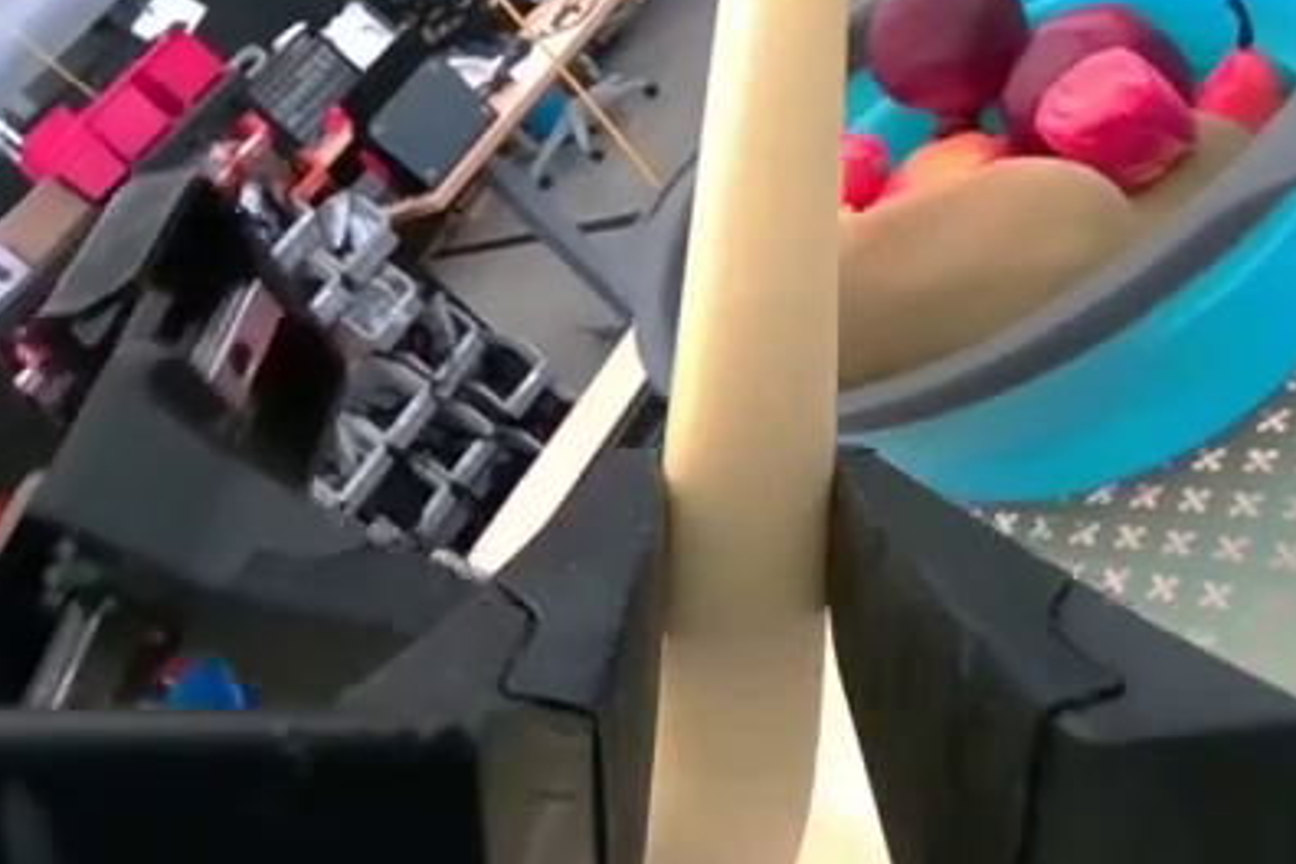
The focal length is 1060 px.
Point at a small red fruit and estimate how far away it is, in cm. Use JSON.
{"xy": [1242, 93], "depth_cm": 25.5}
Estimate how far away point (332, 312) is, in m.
2.175
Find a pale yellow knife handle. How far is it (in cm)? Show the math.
Location: (754, 371)
Endpoints: (669, 416), (833, 423)
Size in pixels = sqrt((833 - 669)**2 + (423 - 416)**2) = 164 px
True size ~ 1.5 cm
Depth = focal length * true size / size in pixels = 1060 * 1.5 / 164 = 9.7 cm
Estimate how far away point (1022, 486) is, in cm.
24.7
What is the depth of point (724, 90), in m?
0.094
